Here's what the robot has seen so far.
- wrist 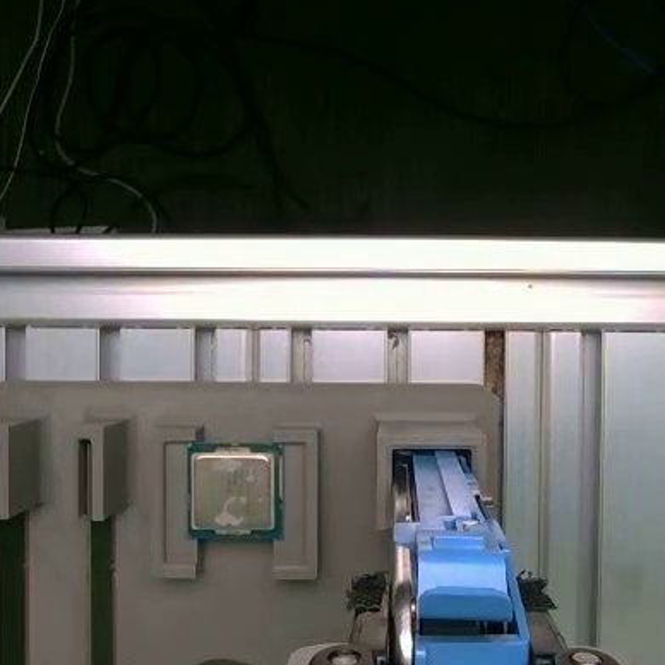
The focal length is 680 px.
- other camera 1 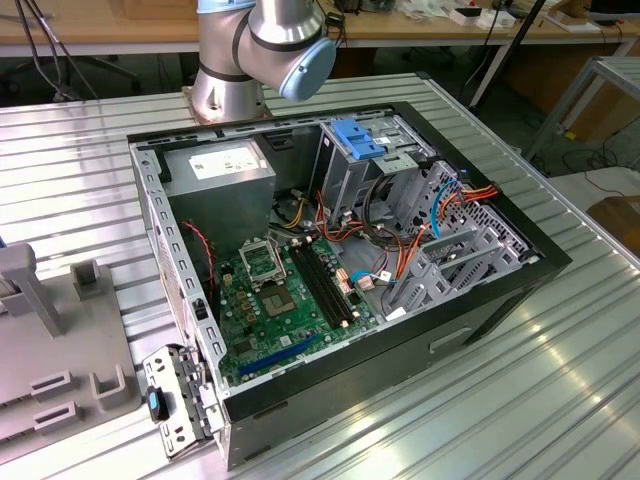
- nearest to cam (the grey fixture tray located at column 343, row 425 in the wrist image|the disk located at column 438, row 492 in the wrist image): The disk
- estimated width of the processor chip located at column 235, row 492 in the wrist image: 35 mm
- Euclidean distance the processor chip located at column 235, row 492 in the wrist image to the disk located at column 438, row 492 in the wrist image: 103 mm
